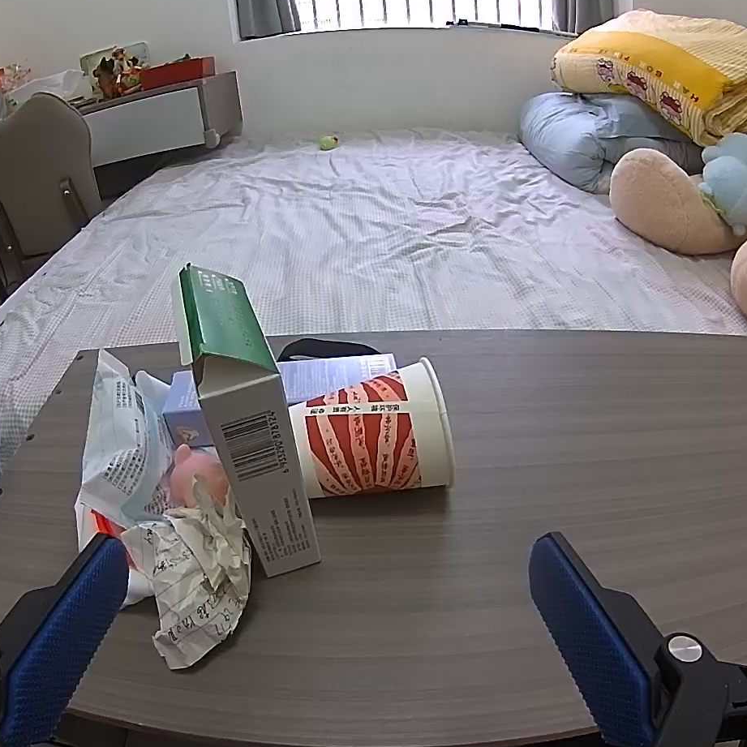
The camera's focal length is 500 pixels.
Going straight from the red-striped paper cup at pixel [377, 435] to the green-topped carton at pixel [220, 337] covers 10.1 centimetres.
The real width of the green-topped carton at pixel [220, 337] is roughly 2.9 centimetres.
As far as I can tell, the red-striped paper cup at pixel [377, 435] is 24.2 centimetres from the camera.
